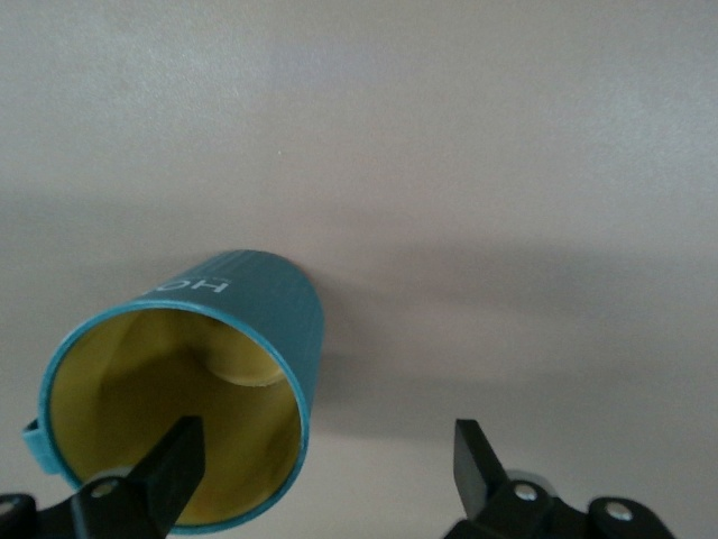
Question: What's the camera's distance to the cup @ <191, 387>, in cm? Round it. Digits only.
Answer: 21

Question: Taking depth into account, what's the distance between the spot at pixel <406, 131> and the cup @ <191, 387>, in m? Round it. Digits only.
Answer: 0.16

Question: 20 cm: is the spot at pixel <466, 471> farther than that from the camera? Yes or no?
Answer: No

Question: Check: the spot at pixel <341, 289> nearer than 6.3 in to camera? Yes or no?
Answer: No

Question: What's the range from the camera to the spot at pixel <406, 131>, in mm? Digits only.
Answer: 204

